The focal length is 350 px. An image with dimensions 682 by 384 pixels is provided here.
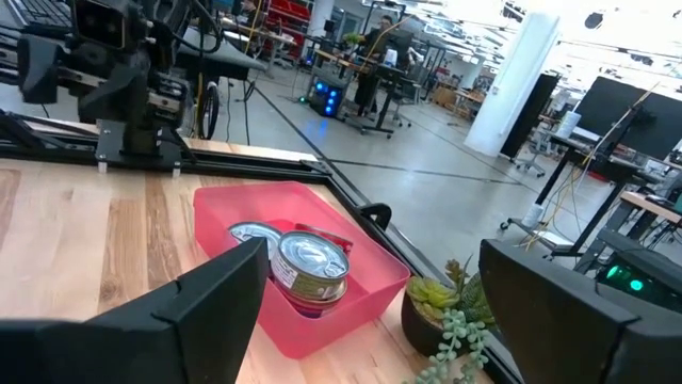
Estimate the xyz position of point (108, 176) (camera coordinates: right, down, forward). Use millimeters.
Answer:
(-361, -25, 533)

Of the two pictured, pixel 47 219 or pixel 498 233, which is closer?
pixel 47 219

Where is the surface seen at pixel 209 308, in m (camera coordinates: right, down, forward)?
(-0.027, 0.023, 0.070)

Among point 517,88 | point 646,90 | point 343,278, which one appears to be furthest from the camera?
point 517,88

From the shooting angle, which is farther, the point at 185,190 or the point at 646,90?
the point at 646,90

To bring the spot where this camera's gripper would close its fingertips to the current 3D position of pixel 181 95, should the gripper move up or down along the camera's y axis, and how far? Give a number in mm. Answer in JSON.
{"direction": "up", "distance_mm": 133}

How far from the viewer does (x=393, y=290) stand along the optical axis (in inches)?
16.57

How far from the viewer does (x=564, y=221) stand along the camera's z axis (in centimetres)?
340.9

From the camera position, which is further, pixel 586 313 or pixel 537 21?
pixel 537 21

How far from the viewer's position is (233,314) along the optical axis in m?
0.08

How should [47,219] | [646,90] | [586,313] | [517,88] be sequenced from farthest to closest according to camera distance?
[517,88] > [646,90] > [47,219] > [586,313]

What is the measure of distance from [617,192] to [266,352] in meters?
3.42

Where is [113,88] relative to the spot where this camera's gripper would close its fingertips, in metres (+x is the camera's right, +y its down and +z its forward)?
(-0.237, -0.123, 0.233)

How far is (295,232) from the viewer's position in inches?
16.39

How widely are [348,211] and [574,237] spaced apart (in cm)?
344.1

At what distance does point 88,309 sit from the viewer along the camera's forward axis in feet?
1.07

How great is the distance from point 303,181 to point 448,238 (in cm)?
227.9

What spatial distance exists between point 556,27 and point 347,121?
3157 mm

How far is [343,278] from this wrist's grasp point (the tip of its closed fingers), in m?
0.28

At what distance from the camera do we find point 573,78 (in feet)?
15.89

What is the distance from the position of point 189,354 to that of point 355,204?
62.7 cm

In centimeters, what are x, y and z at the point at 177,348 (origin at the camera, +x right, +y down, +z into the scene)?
(-2.8, 2.7, 5.9)

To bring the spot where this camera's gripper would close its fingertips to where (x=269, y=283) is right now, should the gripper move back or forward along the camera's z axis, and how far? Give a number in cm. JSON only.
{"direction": "forward", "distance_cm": 23.8}

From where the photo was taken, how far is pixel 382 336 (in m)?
0.42

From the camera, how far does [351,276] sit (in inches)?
19.87

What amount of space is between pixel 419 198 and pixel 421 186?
0.39 meters

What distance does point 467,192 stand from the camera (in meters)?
4.01
